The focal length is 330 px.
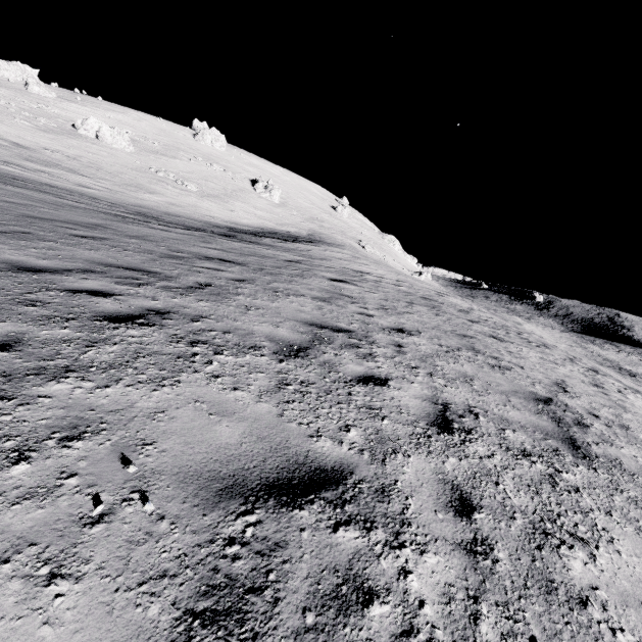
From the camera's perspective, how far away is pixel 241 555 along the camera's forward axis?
171 cm

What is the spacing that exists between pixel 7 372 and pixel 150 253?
659cm

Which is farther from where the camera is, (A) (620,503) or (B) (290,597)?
(A) (620,503)

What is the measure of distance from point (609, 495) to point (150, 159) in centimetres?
5778

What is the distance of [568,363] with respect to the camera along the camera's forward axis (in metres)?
12.5

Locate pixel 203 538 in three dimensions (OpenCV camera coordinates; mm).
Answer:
(-624, 1156, 1730)

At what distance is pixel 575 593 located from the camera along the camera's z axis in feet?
7.11

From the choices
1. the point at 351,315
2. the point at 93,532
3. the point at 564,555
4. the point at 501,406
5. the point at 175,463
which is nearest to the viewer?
the point at 93,532

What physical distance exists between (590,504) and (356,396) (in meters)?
2.53

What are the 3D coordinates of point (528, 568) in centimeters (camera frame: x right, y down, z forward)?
(143, 170, 224)

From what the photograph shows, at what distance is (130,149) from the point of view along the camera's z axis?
152 feet

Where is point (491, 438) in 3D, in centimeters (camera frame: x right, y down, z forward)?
(207, 143, 397)

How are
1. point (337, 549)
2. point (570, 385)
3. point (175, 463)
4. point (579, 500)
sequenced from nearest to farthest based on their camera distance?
point (337, 549), point (175, 463), point (579, 500), point (570, 385)

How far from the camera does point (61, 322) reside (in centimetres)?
351

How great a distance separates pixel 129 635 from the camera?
1.28 meters

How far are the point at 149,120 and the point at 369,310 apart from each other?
76.5 m

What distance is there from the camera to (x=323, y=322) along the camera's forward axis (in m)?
6.52

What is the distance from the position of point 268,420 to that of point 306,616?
4.95 ft

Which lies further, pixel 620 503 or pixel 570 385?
pixel 570 385

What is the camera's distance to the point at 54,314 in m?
3.62

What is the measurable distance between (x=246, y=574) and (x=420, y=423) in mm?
2612

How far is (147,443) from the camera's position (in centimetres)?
222

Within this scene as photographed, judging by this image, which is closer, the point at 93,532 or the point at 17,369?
the point at 93,532
